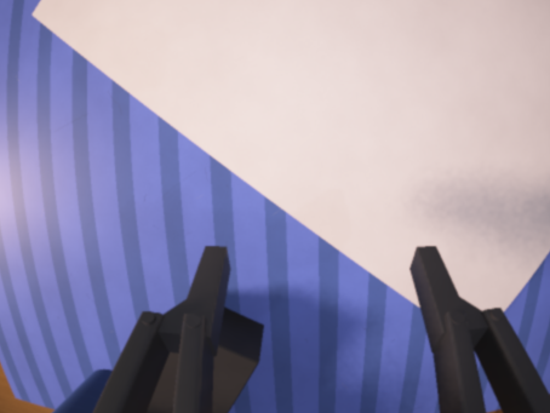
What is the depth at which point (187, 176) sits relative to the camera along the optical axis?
0.20m

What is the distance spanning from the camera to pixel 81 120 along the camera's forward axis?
19.8cm

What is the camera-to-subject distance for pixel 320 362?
0.731 feet

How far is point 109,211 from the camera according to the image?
20.8cm

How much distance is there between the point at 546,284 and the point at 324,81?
210 millimetres

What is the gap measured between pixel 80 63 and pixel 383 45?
180mm

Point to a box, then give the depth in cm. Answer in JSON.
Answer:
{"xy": [227, 370], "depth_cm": 18.0}

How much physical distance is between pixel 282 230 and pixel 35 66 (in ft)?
0.63

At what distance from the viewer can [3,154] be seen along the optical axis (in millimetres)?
205

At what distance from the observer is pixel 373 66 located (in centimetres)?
18.2

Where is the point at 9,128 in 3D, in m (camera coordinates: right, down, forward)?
(-0.183, -0.050, 0.201)

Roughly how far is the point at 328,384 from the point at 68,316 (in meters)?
0.19

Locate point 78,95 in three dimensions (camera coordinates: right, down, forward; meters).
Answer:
(-0.122, -0.066, 0.195)

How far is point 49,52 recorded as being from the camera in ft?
0.62

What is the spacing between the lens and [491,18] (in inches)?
6.74
